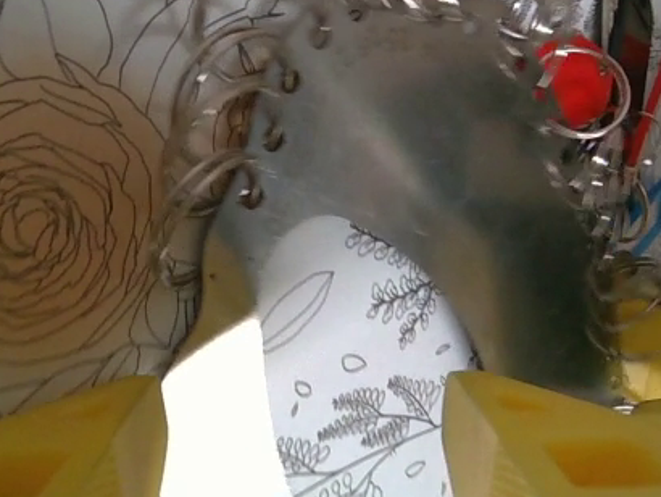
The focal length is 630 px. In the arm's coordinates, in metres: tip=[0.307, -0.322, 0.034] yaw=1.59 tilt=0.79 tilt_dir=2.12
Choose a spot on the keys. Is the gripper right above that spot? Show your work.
Keys: at (574, 81)
Going straight down, the gripper lands at: (240, 368)
Gap right in the image ≈ 0.099 m
Gap up in the image ≈ 0.050 m
Image right, in the arm's axes = (cos(yaw), sin(yaw)) = (cos(1.59), sin(1.59)) = (-0.019, 1.000)
Image up, in the arm's axes = (-sin(yaw), cos(yaw)) = (-1.000, -0.019)
Move = gap right * image right + gap up * image up = 0.099 * (-0.019, 1.000) + 0.050 * (-1.000, -0.019) = (-0.052, 0.098) m
Goal = tip + move = (0.307, -0.322) + (-0.052, 0.098) = (0.255, -0.224) m
Length of the move = sqrt((-0.052)^2 + 0.098^2) = 0.111 m
Lined up (within 0.02 m)? 0.111 >= 0.02, so no
